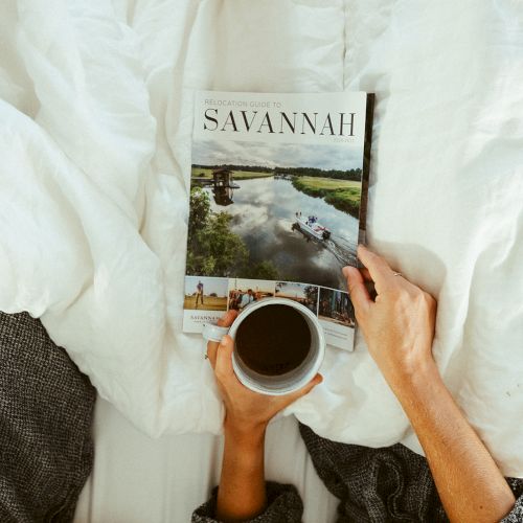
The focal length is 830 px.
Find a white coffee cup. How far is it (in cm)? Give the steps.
Location: (286, 378)
Opposite edges: (202, 334), (321, 363)
Span in pixels = sqrt((321 - 202)^2 + (363 - 334)^2) = 122 px
Physical span: about 11.7 cm
Distance from the camera = focal length * physical span / span in pixels = 830 * 11.7 / 122 = 79.6 cm
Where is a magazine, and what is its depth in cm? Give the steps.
Location: (277, 204)
Opposite edges: (260, 298), (294, 95)
Span in pixels = sqrt((294 - 260)^2 + (298 - 95)^2) = 206 px
Physical span: about 21.6 cm
Distance from the camera = focal length * physical span / span in pixels = 830 * 21.6 / 206 = 87.0 cm
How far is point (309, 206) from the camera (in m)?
0.87
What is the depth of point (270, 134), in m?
0.87
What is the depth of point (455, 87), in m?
0.78
